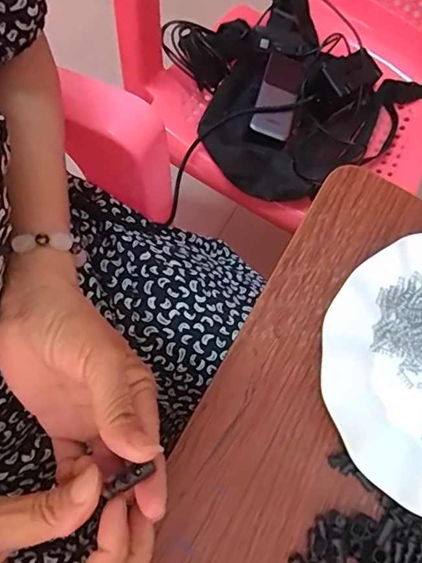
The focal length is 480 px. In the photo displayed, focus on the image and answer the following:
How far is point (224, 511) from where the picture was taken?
31.5 cm

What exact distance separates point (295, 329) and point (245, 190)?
29.8cm

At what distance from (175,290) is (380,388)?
0.693ft

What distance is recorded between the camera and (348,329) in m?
0.333

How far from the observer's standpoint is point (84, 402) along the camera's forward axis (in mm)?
295

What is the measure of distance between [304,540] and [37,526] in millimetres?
170

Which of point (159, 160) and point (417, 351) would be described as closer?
point (417, 351)

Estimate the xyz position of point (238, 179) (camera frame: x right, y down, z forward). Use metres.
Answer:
(0.035, -0.127, 0.602)

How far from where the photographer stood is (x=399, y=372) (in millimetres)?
341

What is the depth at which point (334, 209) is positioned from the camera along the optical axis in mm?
381

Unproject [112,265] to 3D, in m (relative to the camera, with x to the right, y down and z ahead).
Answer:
(-0.091, -0.015, 0.450)

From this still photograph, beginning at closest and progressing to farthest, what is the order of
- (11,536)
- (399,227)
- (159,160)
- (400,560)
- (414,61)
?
(11,536), (400,560), (399,227), (159,160), (414,61)

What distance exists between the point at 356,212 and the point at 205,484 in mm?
229

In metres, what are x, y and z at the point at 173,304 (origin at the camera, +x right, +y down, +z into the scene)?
(-0.036, 0.022, 0.465)

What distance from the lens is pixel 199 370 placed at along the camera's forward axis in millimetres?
462

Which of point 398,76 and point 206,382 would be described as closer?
point 206,382

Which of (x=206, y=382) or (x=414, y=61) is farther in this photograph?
(x=414, y=61)

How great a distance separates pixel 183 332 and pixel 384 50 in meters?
0.490

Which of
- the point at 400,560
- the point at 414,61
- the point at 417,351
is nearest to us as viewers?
the point at 400,560

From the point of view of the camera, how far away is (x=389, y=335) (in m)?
0.345

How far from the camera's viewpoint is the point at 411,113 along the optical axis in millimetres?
662

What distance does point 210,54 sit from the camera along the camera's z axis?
2.003 ft

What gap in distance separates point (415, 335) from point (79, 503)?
24.5cm
